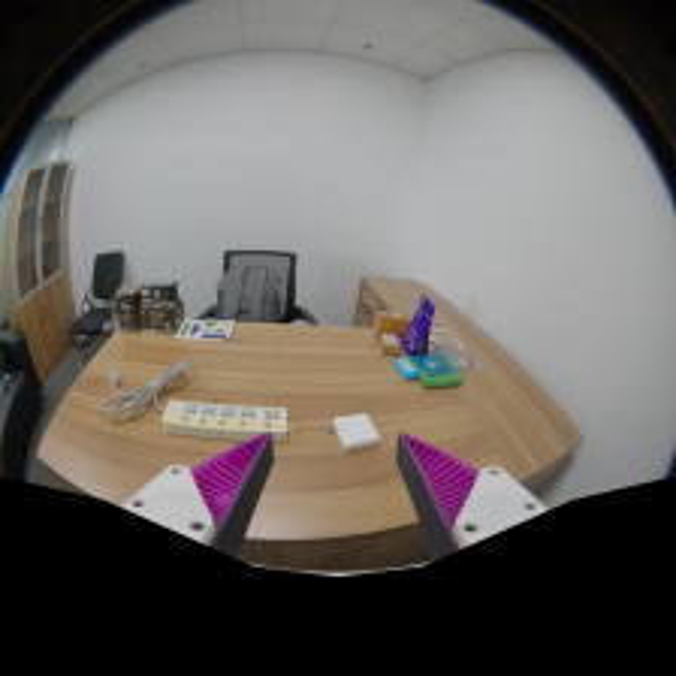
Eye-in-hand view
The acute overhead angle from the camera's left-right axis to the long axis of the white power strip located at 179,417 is 11°.
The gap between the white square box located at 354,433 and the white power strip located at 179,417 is 95 mm.
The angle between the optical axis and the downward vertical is 62°.
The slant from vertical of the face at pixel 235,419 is 89°.
